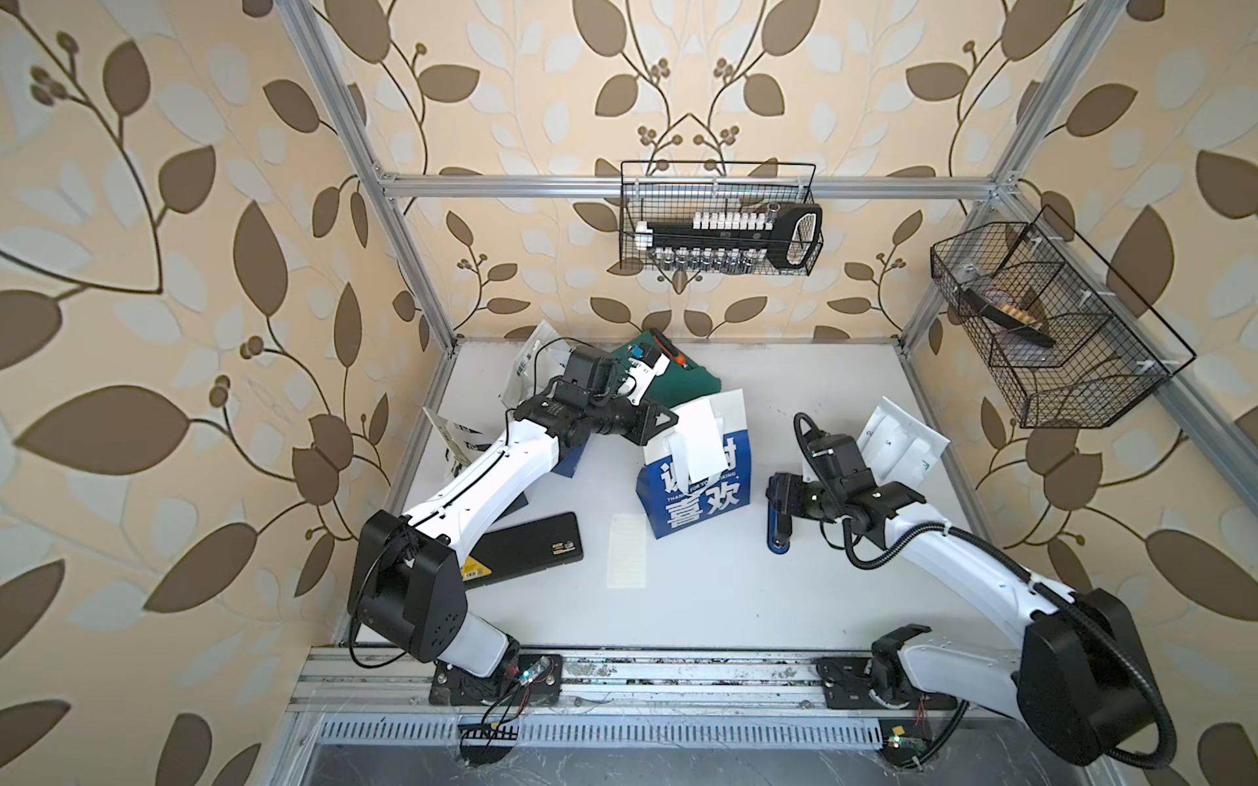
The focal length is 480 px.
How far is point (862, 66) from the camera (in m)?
0.79
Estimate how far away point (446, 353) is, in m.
1.26
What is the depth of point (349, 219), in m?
0.89
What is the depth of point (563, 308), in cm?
118.9
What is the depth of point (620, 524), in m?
0.92
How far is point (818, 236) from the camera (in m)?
0.85
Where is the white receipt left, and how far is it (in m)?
(623, 564), 0.881 m
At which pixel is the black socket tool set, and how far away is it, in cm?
(781, 237), 85.3 cm
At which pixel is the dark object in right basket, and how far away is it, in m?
(993, 314), 0.759 m
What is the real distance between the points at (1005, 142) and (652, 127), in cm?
65.1
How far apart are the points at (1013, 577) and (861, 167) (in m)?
0.76
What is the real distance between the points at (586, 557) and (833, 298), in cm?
81.7
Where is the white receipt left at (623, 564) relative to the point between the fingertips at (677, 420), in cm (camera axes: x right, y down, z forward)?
-9.3, 26.9, 8.6
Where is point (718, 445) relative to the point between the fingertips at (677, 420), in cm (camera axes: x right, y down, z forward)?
7.2, 4.4, 2.4
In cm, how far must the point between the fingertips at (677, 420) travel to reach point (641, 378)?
11.5
